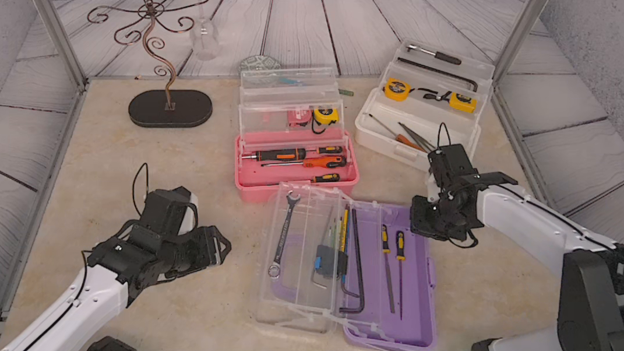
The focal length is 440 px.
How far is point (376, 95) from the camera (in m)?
1.078
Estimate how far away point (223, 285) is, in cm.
87.2
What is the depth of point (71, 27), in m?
1.140
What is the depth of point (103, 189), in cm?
101.2
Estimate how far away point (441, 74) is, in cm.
109.0
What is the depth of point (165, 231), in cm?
65.3
